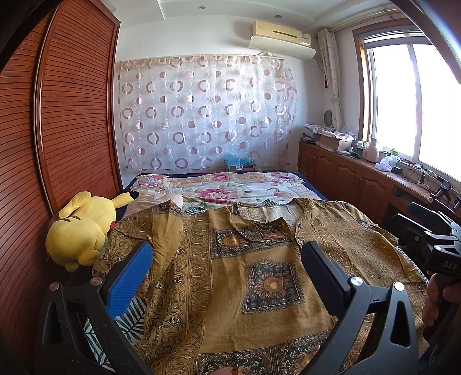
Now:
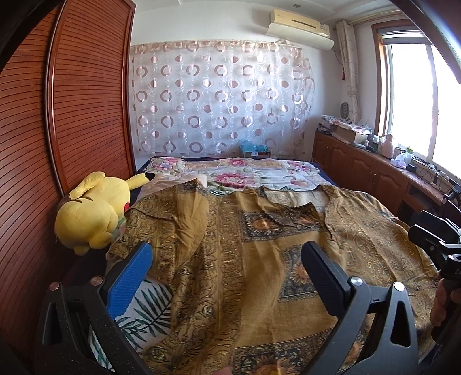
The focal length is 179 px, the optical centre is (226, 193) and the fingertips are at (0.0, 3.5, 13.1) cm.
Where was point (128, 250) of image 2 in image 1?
[108, 267]
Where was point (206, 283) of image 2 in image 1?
[174, 296]
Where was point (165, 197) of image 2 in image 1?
[142, 218]
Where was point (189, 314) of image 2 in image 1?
[159, 323]
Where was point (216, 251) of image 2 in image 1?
[186, 267]
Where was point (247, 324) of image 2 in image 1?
[207, 333]
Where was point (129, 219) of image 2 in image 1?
[109, 239]
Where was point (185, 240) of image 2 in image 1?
[158, 258]
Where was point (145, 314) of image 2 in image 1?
[124, 323]
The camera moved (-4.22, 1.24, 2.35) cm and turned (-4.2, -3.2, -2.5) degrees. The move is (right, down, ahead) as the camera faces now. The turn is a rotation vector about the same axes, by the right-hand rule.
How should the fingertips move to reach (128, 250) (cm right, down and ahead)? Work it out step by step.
Same point in image 1: (108, 267)
Lens distortion: too large to triangulate
Depth by eye ≈ 22.4 cm
Right of the camera ≈ -14.3 cm
Down from the camera ≈ 8.3 cm
From the fingertips = (right, down, depth) - fingertips = (-14.3, 8.3, 22.4) - (0.0, 3.5, 13.1) = (-14.3, 4.8, 9.3) cm
If I closed now, would that point be between the fingertips? no
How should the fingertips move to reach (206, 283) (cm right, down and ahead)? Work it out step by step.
Same point in image 1: (174, 296)
Lens distortion: too large to triangulate
Depth by eye ≈ 21.0 cm
Right of the camera ≈ -2.6 cm
Down from the camera ≈ 11.6 cm
From the fingertips = (right, down, depth) - fingertips = (-2.6, 11.6, 21.0) - (0.0, 3.5, 13.1) = (-2.6, 8.1, 7.9) cm
If I closed now, would that point be between the fingertips? no
